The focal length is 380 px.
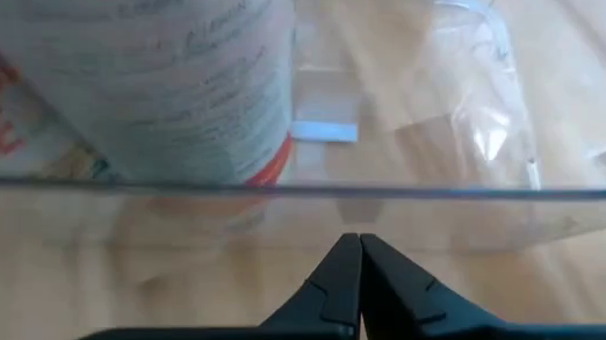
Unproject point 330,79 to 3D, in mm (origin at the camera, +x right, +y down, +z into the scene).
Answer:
(14, -45, 190)

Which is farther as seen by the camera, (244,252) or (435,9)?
(435,9)

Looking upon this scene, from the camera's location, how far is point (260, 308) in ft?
0.472

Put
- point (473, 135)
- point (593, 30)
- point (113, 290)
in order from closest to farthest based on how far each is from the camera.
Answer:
point (113, 290)
point (473, 135)
point (593, 30)

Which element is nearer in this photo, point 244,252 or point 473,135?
point 244,252

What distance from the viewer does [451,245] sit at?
0.155 metres

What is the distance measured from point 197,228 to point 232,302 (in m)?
0.033

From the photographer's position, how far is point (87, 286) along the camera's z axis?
0.146 meters

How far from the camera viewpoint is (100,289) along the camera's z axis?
14.6 cm

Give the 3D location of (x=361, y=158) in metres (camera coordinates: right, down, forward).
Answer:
(0.027, -0.005, 0.171)

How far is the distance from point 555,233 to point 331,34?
0.146m

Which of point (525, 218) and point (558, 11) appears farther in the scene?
point (558, 11)

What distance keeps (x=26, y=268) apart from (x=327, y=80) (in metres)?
0.149

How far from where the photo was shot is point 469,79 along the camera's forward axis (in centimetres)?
19.2

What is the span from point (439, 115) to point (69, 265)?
17.3 cm

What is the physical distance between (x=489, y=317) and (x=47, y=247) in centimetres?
16.0

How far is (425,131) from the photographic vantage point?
0.584 feet

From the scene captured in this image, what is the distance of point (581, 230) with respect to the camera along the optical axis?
0.158m

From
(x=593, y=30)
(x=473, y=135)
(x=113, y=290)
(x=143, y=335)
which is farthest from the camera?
(x=593, y=30)

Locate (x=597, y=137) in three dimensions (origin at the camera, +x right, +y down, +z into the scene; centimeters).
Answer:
(14.7, -1.6, 17.9)

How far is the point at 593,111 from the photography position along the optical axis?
185 mm

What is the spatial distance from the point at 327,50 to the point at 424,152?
7.3 cm

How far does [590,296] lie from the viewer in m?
0.147
